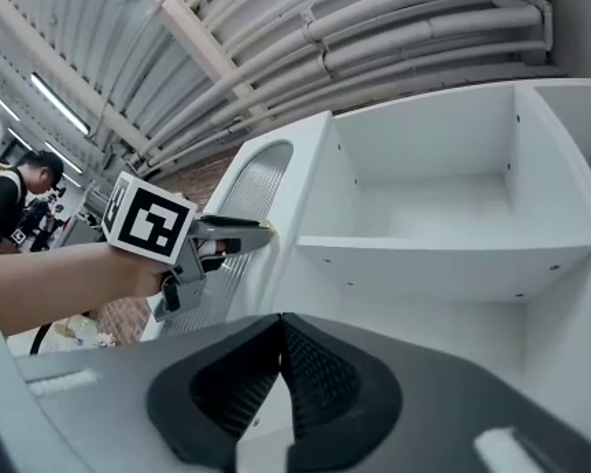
How far from the camera would you say the spot at column 232, row 140 is (meters)? ~1.509 m.
The spot at column 218, row 80 is how far from the camera (meters)? ~1.149 m.
In this image, is the spot at column 380, row 213 over 0.8 m away from the camera? Return a boolean. False
Depth reading at the spot at column 155, row 195 (meters)? ~0.159 m.
I'd like to know how much farther the spot at column 176, row 66 is than the spot at column 405, row 231 from where the camera is. Use meters. ~0.848 m.
Please determine how far apart the spot at column 155, row 195 and the spot at column 176, row 66 are. Use meters. ~2.083 m.
